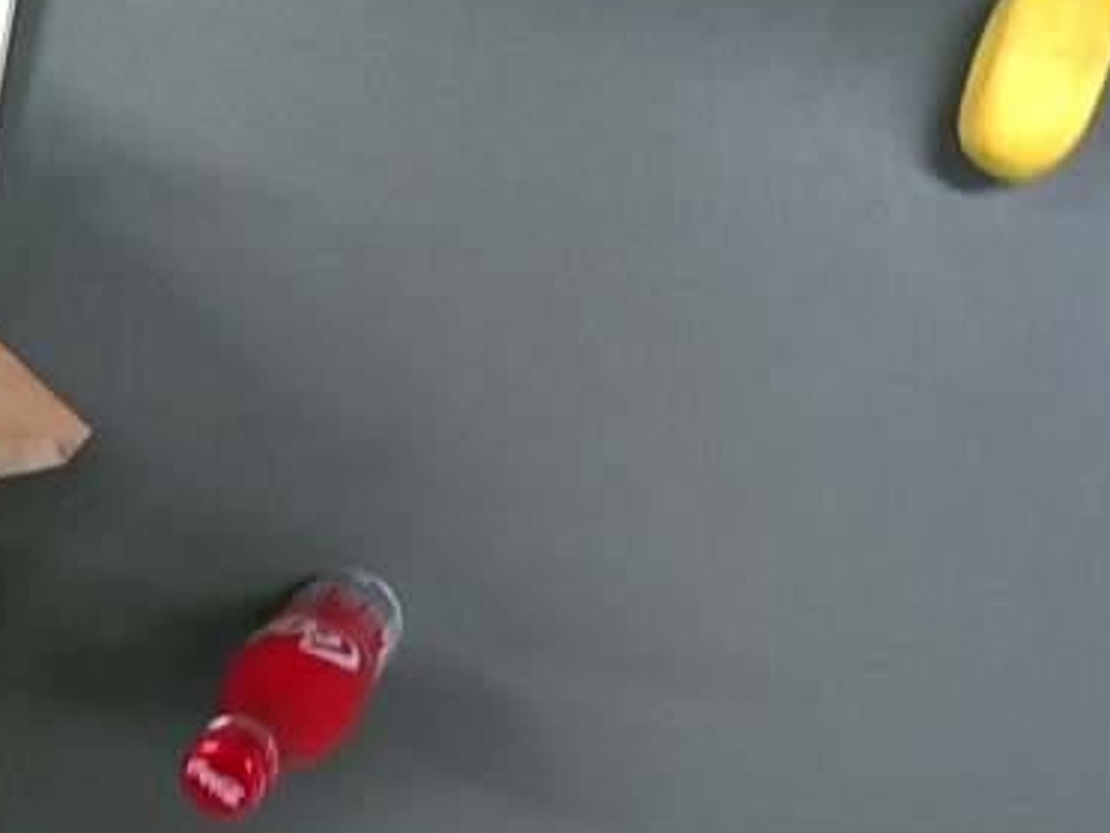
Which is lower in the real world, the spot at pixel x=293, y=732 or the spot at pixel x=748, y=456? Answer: spot at pixel x=748, y=456
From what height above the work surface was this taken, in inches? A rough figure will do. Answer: 21
